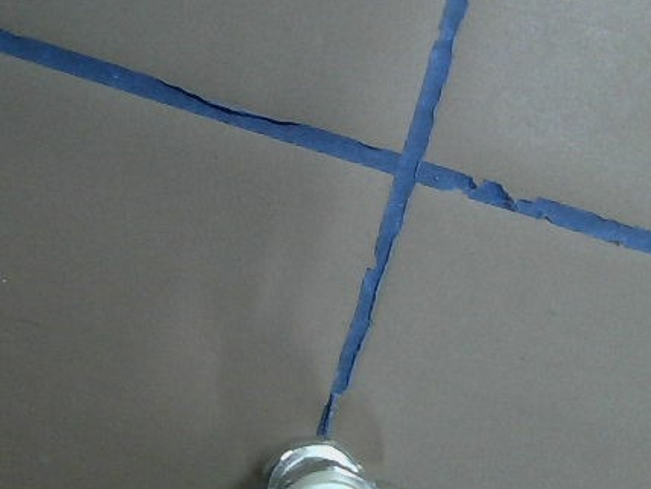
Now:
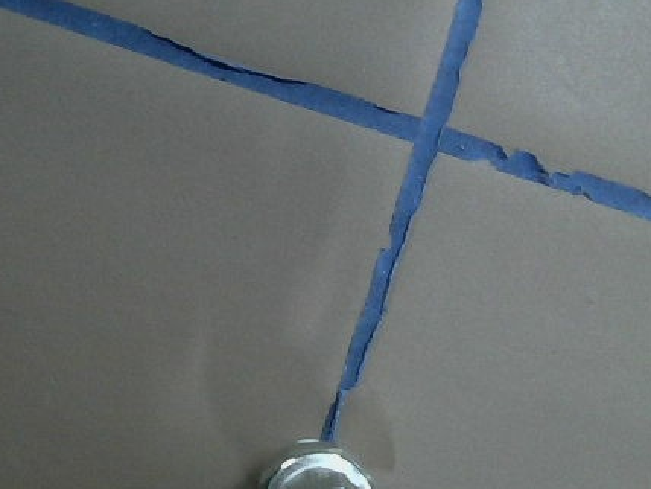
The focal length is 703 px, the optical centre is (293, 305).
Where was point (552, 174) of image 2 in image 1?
[517, 201]
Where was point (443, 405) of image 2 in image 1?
[424, 406]
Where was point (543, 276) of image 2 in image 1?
[511, 290]
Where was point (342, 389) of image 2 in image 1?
[335, 392]
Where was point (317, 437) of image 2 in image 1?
[313, 433]
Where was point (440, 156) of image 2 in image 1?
[418, 186]
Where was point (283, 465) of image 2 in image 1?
[284, 456]
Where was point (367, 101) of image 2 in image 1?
[353, 139]
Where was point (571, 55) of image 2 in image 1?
[531, 96]
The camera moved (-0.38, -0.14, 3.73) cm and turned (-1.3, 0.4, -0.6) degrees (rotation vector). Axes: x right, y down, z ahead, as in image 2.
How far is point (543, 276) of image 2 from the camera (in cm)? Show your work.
Same point in image 1: (511, 290)
Lens distortion: small
With the camera's turn undone = (511, 290) rotated by (1.3, -0.4, 0.6) degrees = (506, 276)
Disparity in x = 506 − 543 = -37 px
Pixels from centre = 506 − 293 = 213 px
Depth = (focal length × move right − pixels from centre × move ahead) ÷ disparity = (703 × (-0.38) − 213 × 3.73) ÷ (-37) = (-267.14 − 794.49) ÷ (-37) = -1061.63 ÷ (-37) = 28.7 cm
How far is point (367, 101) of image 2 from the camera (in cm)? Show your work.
Same point in image 1: (353, 139)
Lens distortion: small
With the camera's turn undone = (353, 139) rotated by (1.3, -0.4, 0.6) degrees = (350, 123)
Disparity in y = 123 − 101 = 22 px
Pixels from centre = 123 − 305 = -182 px
Depth = (focal length × move down − pixels from centre × move ahead) ÷ disparity = (703 × (-0.14) − (-182) × 3.73) ÷ 22 = (-98.42 − (-678.86)) ÷ 22 = 580.44 ÷ 22 = 26.4 cm
